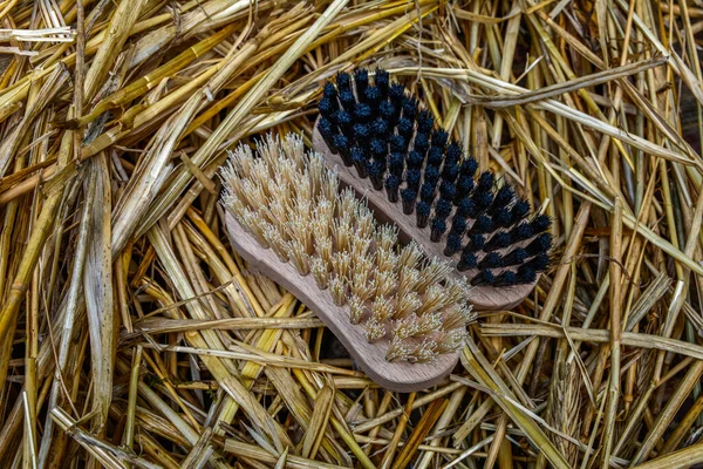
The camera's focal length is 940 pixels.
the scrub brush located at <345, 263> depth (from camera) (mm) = 447
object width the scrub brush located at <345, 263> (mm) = 53
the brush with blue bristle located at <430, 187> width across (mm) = 49
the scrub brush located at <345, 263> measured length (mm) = 146
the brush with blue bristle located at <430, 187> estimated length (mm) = 141
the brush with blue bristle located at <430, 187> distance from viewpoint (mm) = 456
